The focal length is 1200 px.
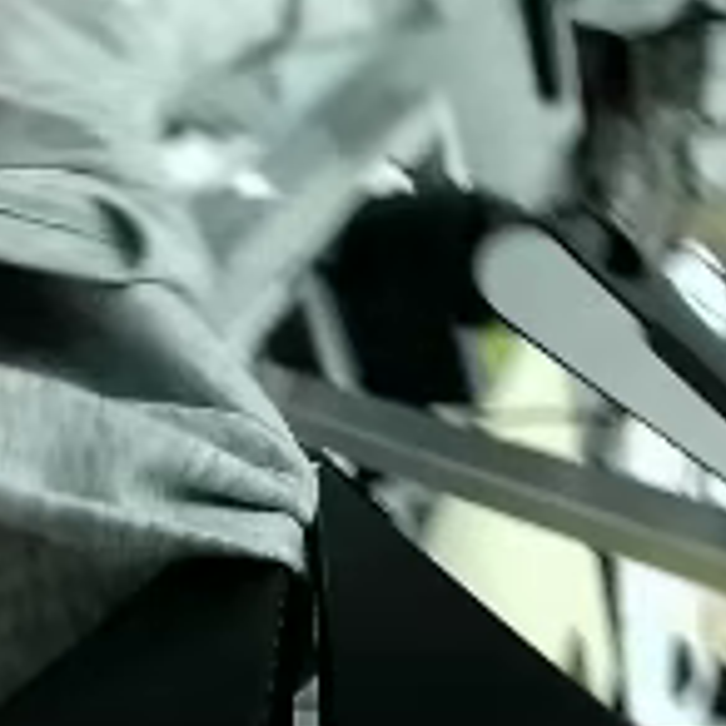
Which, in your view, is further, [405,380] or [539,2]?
[539,2]

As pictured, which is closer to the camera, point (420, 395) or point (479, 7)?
point (420, 395)

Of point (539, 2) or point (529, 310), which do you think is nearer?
point (529, 310)

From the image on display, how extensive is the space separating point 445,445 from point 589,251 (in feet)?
0.661

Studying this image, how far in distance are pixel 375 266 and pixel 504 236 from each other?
83 mm

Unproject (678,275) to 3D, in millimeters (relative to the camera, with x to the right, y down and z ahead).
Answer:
(418, -116, 1607)

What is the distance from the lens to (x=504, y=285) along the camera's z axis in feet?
2.080

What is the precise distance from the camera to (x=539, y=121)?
1078mm

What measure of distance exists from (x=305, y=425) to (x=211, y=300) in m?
0.134

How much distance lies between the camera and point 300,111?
0.681 metres

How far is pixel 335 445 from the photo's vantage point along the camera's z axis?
0.489m

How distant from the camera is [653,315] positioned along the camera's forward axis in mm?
604

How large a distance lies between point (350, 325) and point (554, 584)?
1.427 feet

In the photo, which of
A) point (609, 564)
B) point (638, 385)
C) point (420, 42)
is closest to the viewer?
point (638, 385)

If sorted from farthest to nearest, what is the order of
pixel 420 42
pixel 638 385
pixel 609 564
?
1. pixel 609 564
2. pixel 420 42
3. pixel 638 385

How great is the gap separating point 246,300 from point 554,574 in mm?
522

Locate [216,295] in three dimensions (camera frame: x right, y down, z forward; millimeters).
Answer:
(-75, -34, 609)

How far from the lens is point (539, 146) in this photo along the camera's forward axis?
3.544 ft

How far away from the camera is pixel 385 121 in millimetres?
786

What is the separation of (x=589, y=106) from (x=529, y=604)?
2.943m

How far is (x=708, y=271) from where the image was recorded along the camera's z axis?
1766mm

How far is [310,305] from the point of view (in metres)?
0.663

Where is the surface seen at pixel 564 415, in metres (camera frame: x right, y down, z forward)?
(0.175, 0.045, 1.052)
